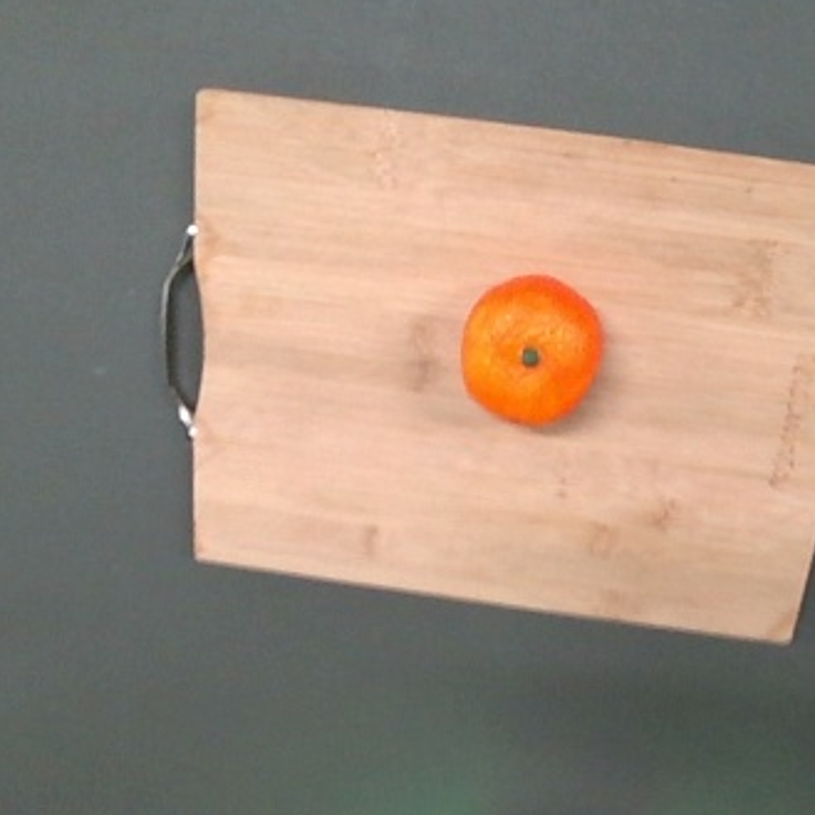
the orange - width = 63 mm.
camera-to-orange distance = 418 mm.
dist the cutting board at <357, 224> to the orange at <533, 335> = 112 mm.
